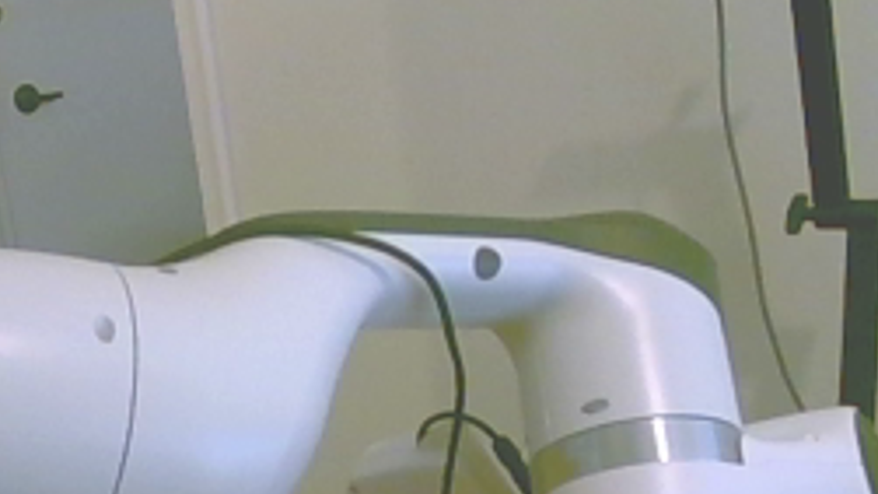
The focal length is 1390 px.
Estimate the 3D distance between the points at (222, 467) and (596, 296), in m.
0.219
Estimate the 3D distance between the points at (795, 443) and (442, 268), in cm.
17.5
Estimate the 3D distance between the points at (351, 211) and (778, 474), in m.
0.211
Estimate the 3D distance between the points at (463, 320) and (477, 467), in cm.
12.3
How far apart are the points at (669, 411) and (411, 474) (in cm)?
17.6
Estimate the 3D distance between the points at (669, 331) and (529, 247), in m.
0.069
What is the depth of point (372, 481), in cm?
72.4
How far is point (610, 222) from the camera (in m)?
0.601
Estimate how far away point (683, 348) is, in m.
0.583
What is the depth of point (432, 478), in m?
0.705
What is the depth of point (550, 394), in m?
0.590
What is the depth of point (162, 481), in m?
0.431
